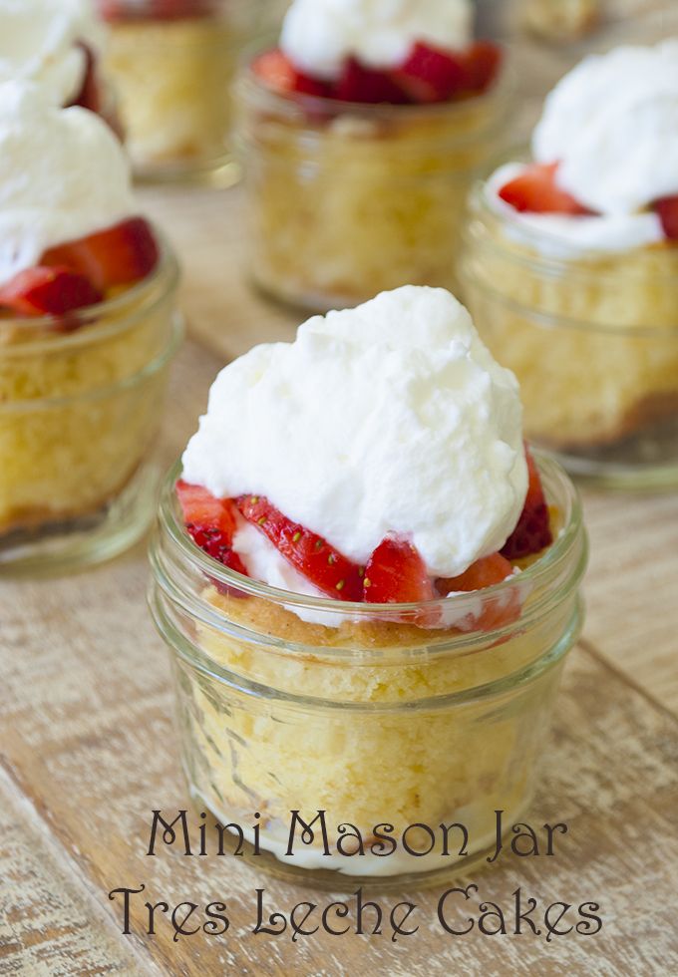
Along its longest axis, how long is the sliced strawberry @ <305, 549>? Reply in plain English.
around 2.5 centimeters
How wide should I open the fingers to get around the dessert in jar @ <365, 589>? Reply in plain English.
I'd say 6.8 centimeters.
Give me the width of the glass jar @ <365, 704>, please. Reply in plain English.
6.0 centimeters wide.
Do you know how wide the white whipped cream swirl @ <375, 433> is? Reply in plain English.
Around 5.0 centimeters across.
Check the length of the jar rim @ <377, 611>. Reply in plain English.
Estimated 7.0 centimeters.
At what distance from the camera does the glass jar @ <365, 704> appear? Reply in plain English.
It's roughly 34.6 centimeters from the lens.
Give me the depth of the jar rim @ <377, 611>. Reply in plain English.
That's 33.9 centimeters.
